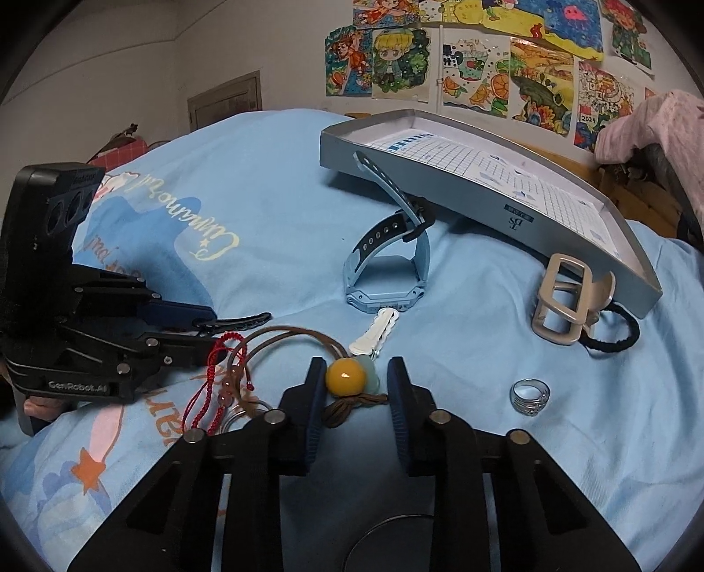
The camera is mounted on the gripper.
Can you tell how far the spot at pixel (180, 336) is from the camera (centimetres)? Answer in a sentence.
The image puts the spot at pixel (180, 336) at a depth of 13.0 centimeters.
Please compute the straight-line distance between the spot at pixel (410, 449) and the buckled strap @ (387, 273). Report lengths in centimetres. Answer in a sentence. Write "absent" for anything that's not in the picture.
Taking depth into account, the spot at pixel (410, 449) and the buckled strap @ (387, 273) are 13.8 centimeters apart.
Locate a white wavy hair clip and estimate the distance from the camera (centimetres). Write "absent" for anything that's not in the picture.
(375, 331), 16.0 centimeters
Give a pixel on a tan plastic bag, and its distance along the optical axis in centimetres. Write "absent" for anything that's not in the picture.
absent
